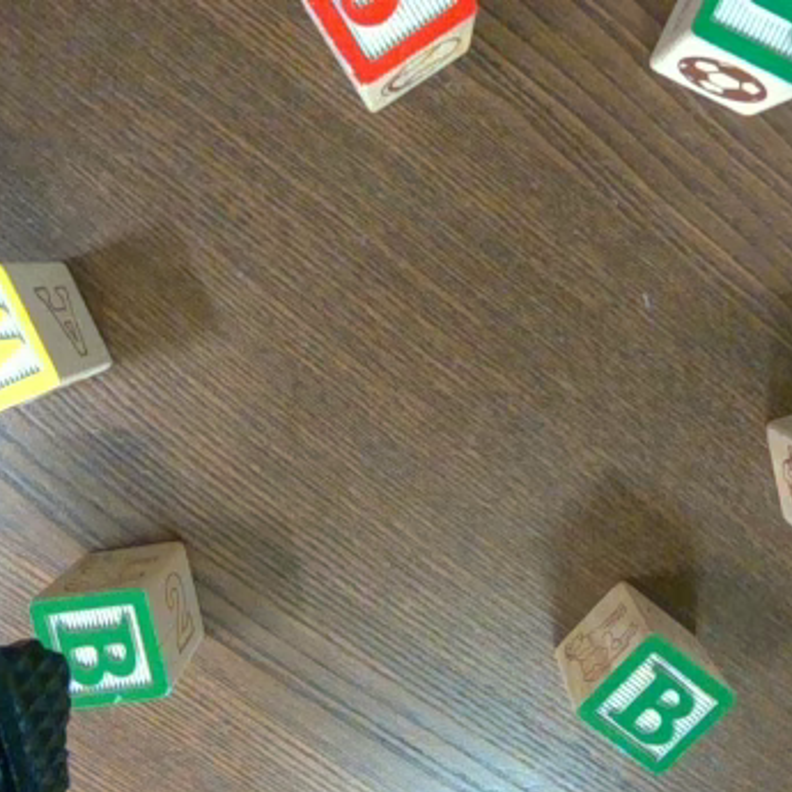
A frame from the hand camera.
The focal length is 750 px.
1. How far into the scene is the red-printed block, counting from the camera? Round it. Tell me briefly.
Its depth is about 16 centimeters.
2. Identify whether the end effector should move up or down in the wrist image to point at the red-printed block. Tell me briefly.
Up in the wrist-cam view.
